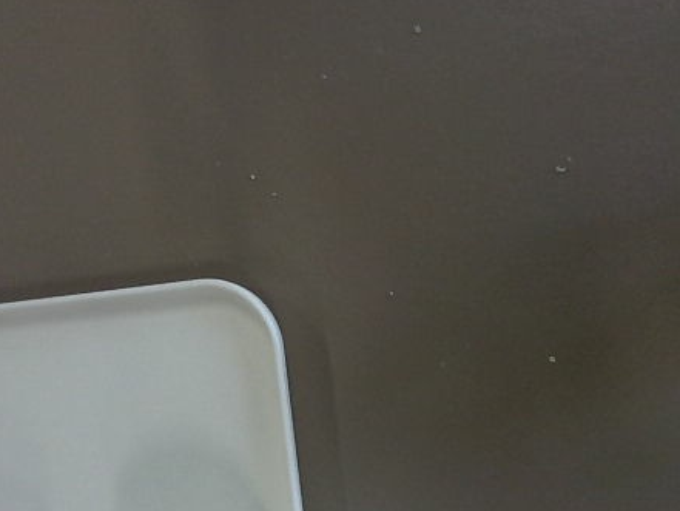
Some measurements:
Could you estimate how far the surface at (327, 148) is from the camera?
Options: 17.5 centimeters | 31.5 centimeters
31.5 centimeters
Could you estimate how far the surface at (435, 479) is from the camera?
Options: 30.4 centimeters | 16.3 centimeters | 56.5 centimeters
30.4 centimeters
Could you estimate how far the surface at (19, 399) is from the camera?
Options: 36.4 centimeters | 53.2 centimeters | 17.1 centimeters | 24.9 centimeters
36.4 centimeters
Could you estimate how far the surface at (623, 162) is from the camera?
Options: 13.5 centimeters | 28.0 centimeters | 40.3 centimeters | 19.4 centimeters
28.0 centimeters
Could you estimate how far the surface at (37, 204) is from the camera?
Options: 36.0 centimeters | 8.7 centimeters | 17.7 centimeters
36.0 centimeters
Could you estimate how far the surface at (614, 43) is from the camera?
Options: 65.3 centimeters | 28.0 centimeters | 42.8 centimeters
28.0 centimeters
